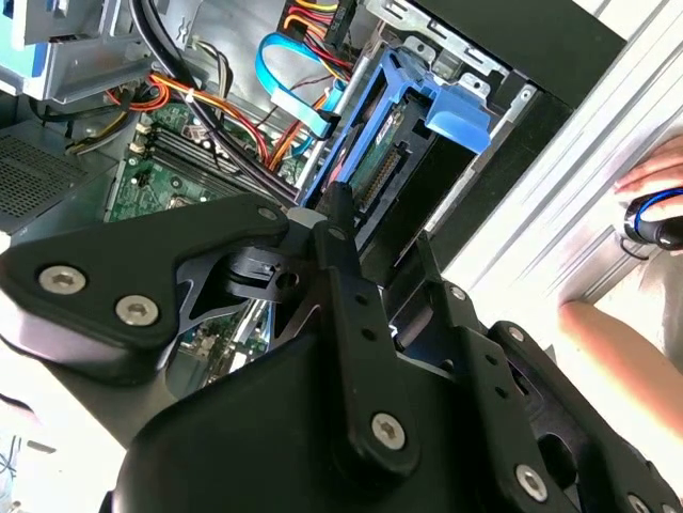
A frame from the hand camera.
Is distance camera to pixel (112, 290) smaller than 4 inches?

Yes

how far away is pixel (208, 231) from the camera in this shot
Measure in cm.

Approximately 9.4 centimetres

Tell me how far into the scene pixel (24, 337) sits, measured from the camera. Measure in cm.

Approximately 6.2 centimetres

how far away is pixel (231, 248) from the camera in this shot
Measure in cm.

Approximately 9.7 centimetres

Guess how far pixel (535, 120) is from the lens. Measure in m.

Approximately 0.215 metres

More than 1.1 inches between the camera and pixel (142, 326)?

Yes

